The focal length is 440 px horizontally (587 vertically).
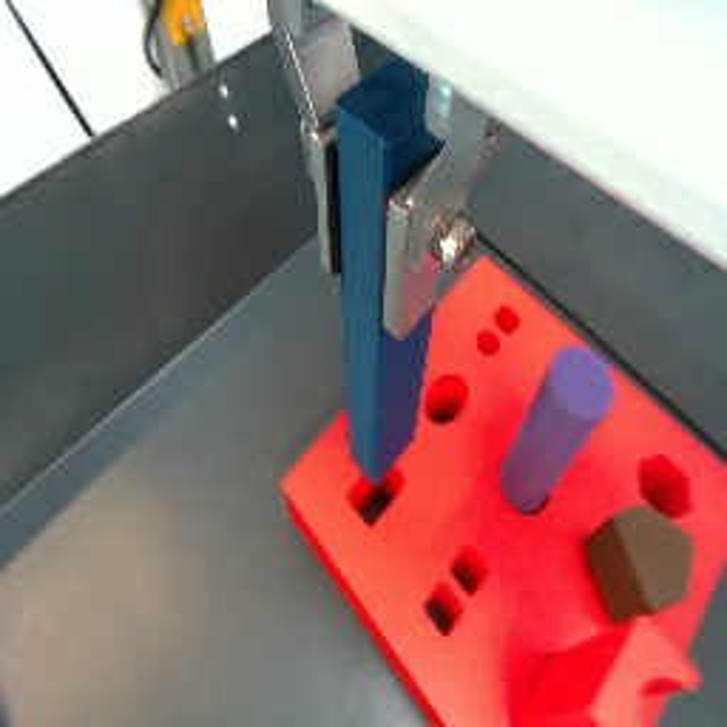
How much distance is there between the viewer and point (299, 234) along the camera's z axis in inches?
18.01

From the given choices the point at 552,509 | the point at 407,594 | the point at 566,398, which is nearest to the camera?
the point at 566,398

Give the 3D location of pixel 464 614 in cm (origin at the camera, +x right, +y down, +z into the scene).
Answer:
(6.7, 11.5, 27.0)

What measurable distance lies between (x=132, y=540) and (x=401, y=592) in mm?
212

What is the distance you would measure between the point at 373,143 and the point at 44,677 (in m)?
0.354

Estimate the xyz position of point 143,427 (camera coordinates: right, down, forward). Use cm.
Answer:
(-18.3, 4.1, 38.0)

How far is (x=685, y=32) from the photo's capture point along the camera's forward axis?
57mm

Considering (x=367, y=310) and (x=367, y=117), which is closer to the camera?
(x=367, y=117)

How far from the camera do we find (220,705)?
294 mm

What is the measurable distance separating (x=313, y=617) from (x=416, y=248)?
25.7 centimetres

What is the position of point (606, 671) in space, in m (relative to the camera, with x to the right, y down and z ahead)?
(0.097, 0.090, 0.170)

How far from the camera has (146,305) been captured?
1.221ft

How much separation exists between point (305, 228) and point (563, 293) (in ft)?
0.852

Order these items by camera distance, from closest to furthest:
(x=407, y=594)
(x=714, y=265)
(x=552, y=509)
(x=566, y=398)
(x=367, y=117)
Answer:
(x=367, y=117), (x=566, y=398), (x=407, y=594), (x=552, y=509), (x=714, y=265)

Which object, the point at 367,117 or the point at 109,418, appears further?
the point at 109,418

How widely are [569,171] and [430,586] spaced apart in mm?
314

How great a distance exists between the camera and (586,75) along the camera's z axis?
2.46 inches

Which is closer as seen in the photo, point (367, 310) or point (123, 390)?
point (367, 310)

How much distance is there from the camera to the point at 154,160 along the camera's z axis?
33.7 centimetres

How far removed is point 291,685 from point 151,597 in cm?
11.4

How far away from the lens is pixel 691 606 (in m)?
0.270

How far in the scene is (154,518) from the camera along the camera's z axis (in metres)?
0.347

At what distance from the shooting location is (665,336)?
37.7 centimetres
